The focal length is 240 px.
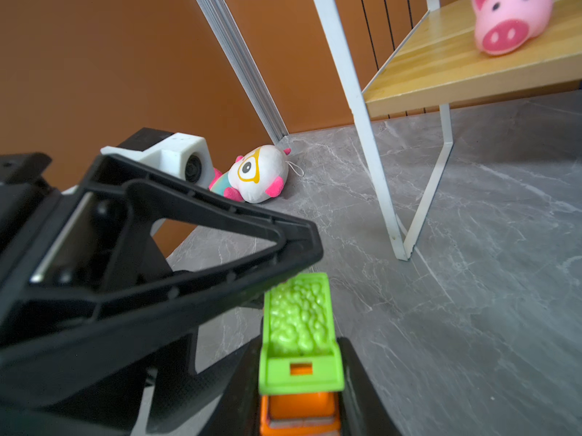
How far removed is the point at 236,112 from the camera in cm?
65.8

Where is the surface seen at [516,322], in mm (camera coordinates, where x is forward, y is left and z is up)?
(176, -168, -73)

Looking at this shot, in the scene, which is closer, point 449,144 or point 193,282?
point 193,282

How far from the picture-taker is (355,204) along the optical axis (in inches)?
13.92

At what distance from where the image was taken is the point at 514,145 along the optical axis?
0.287 m

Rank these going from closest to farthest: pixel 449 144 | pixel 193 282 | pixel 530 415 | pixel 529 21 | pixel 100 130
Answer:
pixel 193 282
pixel 529 21
pixel 530 415
pixel 449 144
pixel 100 130

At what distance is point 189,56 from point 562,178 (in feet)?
2.220

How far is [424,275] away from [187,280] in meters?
0.233

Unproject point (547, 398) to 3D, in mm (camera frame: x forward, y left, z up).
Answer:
(145, -157, -103)

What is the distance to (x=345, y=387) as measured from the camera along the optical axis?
7.2cm

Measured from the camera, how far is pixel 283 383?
73 millimetres

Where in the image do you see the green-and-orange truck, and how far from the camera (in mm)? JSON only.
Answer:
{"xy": [298, 324], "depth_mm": 87}

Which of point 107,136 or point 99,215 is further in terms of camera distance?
point 107,136

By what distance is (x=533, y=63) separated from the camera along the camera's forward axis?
0.106 metres

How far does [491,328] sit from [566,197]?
0.146m

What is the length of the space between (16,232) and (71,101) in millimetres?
533

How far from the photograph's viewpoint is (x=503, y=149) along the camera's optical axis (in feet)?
0.950

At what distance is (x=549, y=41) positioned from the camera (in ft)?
0.362
